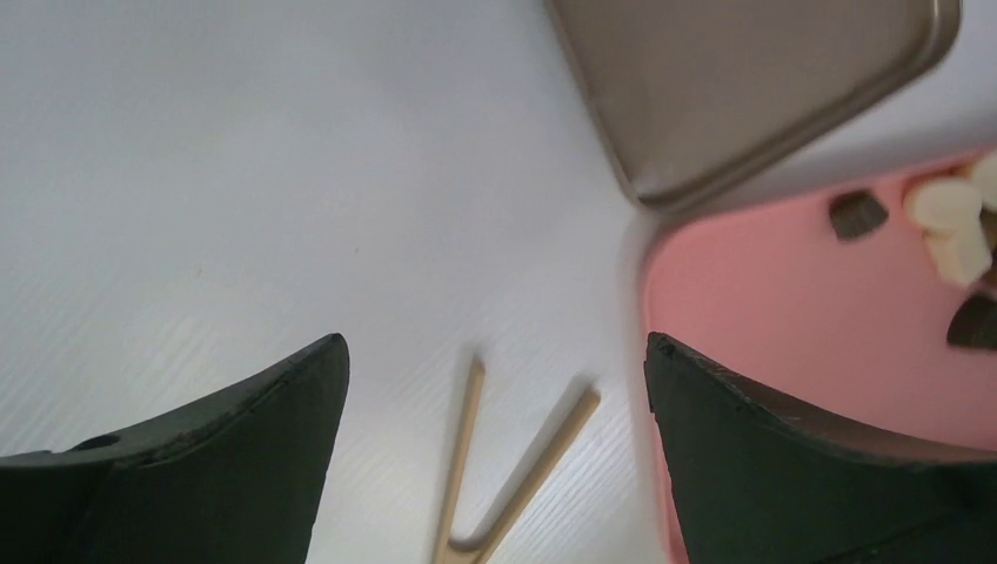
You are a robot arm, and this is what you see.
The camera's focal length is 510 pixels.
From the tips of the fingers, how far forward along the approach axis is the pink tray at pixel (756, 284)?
Looks like 8.7 cm.
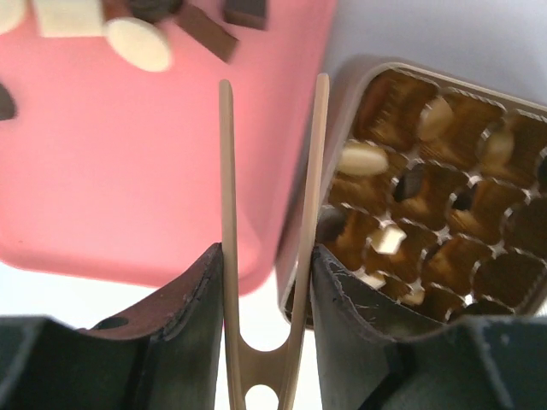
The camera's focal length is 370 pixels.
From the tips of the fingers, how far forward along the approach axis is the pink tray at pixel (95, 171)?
Looks like 10.6 cm.
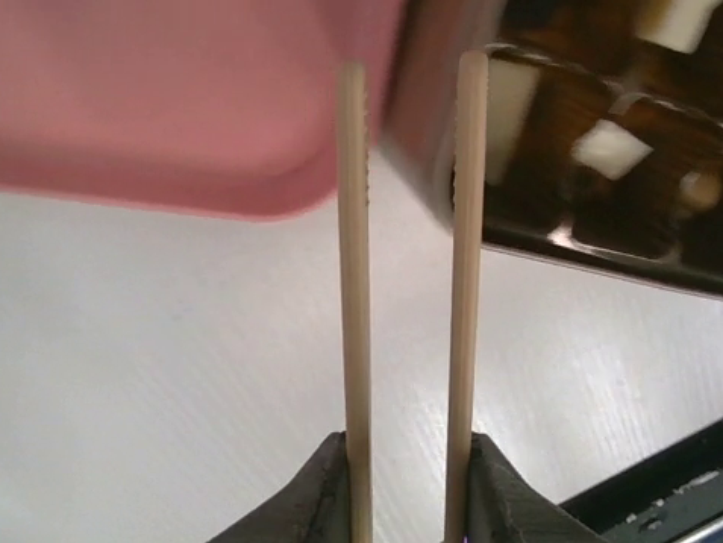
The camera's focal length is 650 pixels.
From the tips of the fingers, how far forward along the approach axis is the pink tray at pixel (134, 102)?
Looks like 9.1 cm.
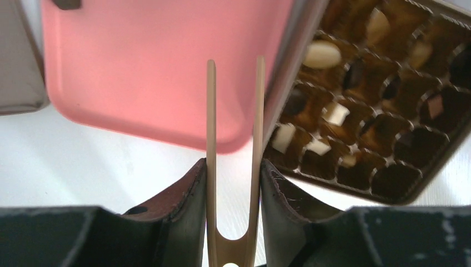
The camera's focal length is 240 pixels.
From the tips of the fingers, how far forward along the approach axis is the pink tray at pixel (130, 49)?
Looks like 14.0 cm.
